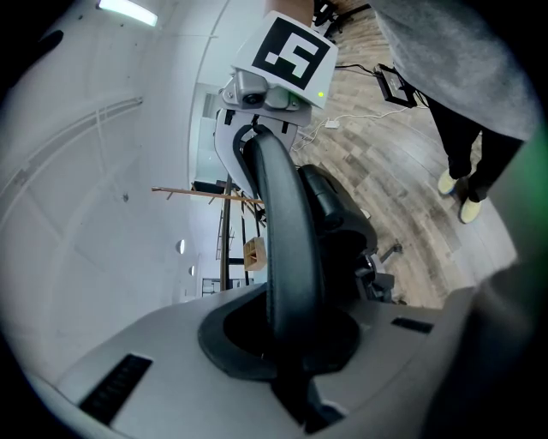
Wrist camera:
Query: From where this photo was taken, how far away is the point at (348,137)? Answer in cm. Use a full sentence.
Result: In this image, the depth of the point at (348,137) is roughly 116.4 centimetres.
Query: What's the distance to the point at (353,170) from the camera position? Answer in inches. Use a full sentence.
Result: From where the picture was taken, the point at (353,170) is about 43.9 inches away.
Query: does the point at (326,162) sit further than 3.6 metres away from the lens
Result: No
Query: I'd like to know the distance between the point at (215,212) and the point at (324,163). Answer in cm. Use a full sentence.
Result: The distance separating the point at (215,212) and the point at (324,163) is roughly 445.7 centimetres.
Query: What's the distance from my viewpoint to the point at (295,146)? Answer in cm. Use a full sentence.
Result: Looking through the camera, the point at (295,146) is about 216.6 centimetres away.
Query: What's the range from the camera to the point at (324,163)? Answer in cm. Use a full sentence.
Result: The depth of the point at (324,163) is 151.9 centimetres.
